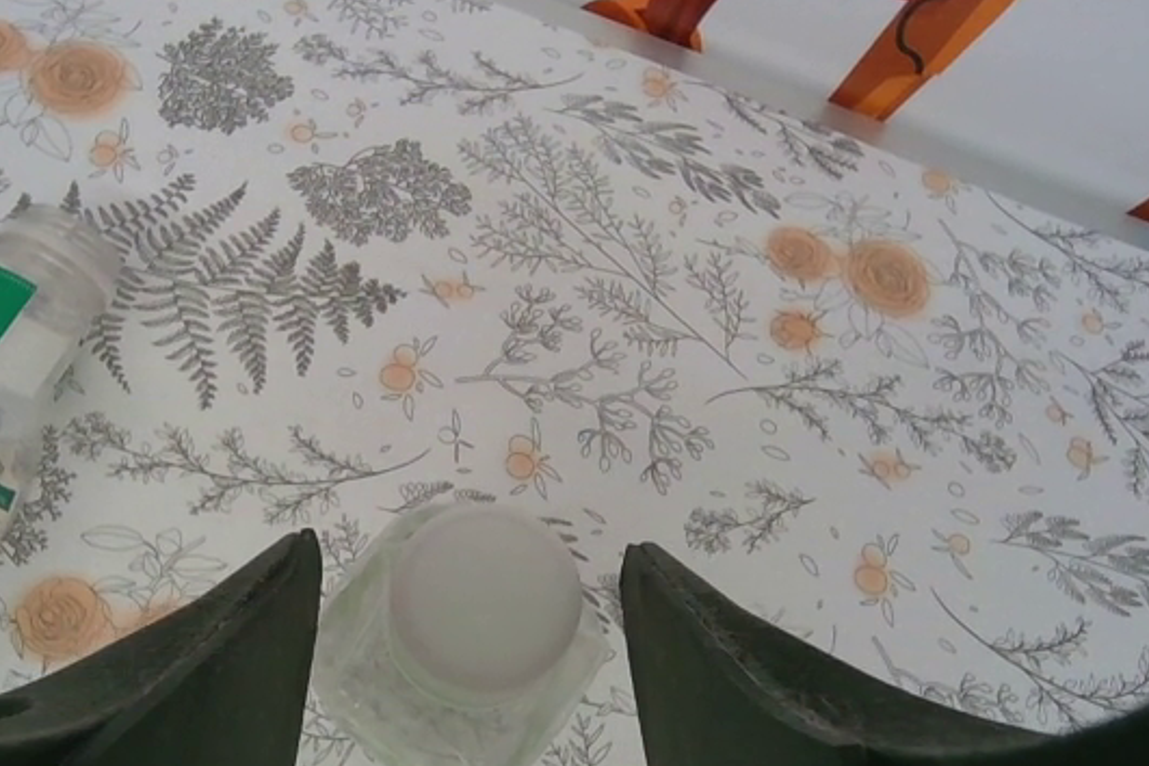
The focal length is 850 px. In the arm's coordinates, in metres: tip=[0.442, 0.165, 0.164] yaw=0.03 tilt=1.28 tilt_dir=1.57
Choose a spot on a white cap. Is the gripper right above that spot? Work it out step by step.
White cap: pixel (483, 591)
Spot straight below the gripper: (470, 558)
Gap right in the picture ≈ 0.001 m
Gap up in the picture ≈ -0.007 m
Picture right, in the arm's axes = (cos(yaw), sin(yaw)) = (cos(0.03), sin(0.03)) = (1.000, 0.030)
Picture up, in the arm's axes = (-sin(yaw), cos(yaw)) = (-0.030, 1.000)
Move = gap right * picture right + gap up * picture up = 0.001 * (1.000, 0.030) + (-0.007) * (-0.030, 1.000) = (0.001, -0.007) m
New position = tip + move = (0.442, 0.165) + (0.001, -0.007) = (0.443, 0.158) m
Length of the move = sqrt(0.001^2 + (-0.007)^2) = 0.007 m
Lined up (within 0.02 m)? 0.007 < 0.02, so yes
